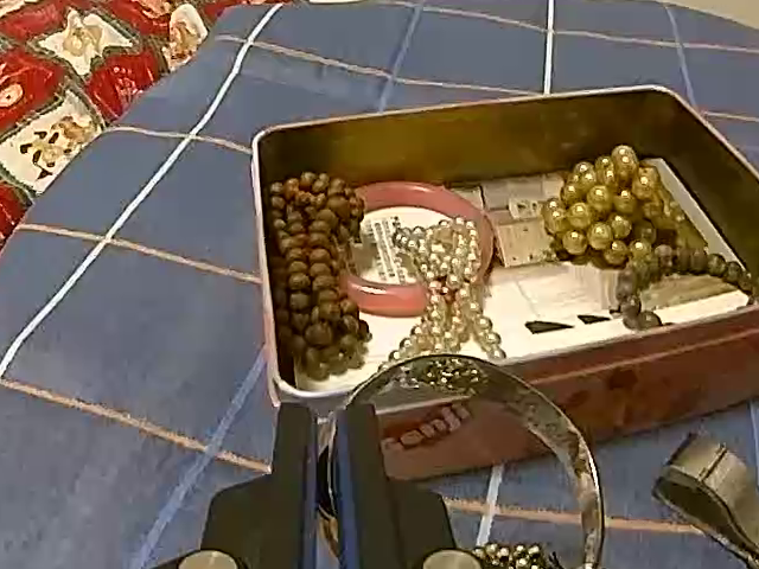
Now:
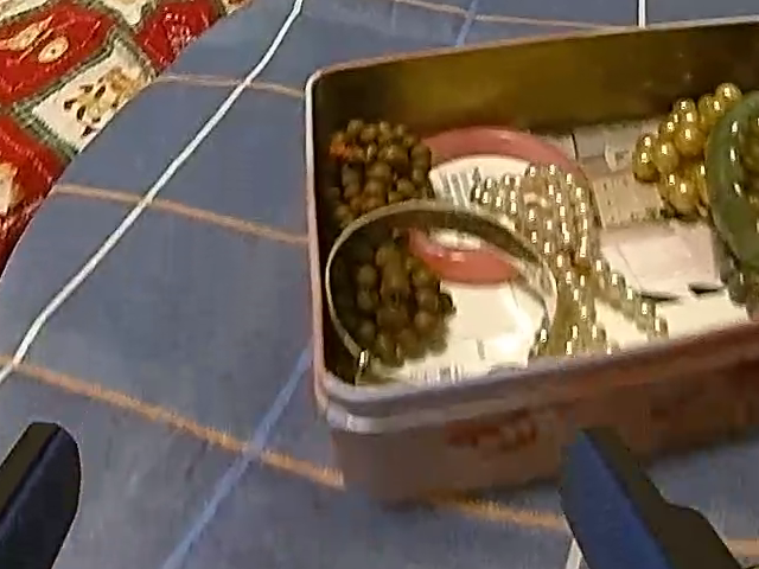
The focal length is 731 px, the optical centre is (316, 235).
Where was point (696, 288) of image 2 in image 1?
[585, 317]
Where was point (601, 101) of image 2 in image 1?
[507, 159]
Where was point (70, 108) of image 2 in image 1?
[26, 152]
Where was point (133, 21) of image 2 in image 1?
[83, 72]
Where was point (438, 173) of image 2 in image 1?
[365, 221]
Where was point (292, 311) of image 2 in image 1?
[238, 334]
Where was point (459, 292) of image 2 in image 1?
[376, 320]
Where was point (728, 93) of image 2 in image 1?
[617, 154]
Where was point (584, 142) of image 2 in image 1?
[491, 195]
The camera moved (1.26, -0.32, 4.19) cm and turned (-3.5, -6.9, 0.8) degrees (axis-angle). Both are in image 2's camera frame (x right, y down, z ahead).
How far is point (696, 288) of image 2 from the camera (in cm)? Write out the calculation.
Match in image 1: (585, 317)
Lens distortion: too large to triangulate
Estimated depth ~ 21.6 cm
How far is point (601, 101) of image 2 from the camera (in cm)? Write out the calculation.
Match in image 1: (507, 159)
Lens distortion: too large to triangulate
Estimated depth ~ 28.0 cm
